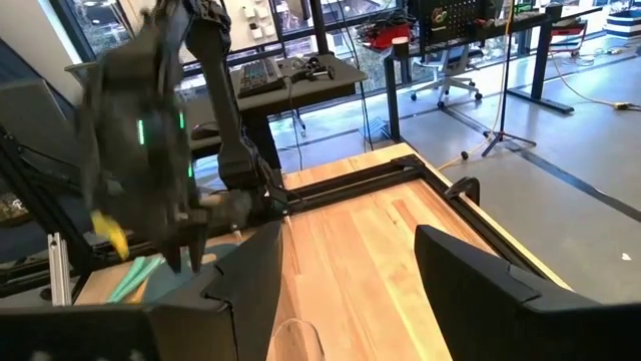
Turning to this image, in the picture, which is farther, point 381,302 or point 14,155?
point 14,155

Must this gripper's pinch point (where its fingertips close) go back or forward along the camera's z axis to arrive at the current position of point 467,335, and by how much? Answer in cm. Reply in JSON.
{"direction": "back", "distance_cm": 3.4}

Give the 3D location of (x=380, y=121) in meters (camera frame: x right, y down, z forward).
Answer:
(0.511, -0.560, 3.120)

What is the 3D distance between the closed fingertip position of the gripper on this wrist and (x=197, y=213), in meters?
0.315

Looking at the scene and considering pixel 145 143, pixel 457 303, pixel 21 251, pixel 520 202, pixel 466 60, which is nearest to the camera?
pixel 457 303

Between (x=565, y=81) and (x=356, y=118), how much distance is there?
214.9 cm

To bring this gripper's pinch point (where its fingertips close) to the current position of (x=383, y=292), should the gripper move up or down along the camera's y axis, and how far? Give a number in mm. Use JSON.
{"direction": "down", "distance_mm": 150}

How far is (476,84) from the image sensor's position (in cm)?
356.9

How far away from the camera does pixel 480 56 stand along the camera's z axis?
10.736 ft

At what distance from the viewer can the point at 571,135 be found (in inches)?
94.25

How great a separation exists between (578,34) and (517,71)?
2.566 feet

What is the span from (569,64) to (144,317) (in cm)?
471.1

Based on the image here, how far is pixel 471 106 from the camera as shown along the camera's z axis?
3.187 meters

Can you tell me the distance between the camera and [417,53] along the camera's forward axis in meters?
2.206

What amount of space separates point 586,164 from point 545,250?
910 mm

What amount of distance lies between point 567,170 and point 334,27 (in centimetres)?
235.5

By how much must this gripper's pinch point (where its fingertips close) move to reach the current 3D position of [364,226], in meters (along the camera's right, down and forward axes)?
(0.061, 0.070, 0.517)

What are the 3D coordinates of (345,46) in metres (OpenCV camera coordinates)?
(0.185, -1.361, 3.301)

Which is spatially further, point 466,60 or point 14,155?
point 466,60

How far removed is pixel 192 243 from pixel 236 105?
0.987 feet

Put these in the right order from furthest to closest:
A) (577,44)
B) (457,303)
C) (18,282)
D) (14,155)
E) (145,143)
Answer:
(577,44) → (18,282) → (14,155) → (145,143) → (457,303)

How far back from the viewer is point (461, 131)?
9.097ft

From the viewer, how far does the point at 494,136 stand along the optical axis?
2535mm

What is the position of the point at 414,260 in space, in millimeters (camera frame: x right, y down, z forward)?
(143, 131, 529)

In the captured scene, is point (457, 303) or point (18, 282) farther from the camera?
point (18, 282)

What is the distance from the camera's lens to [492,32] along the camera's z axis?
7.137 ft

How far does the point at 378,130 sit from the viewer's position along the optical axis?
2.950m
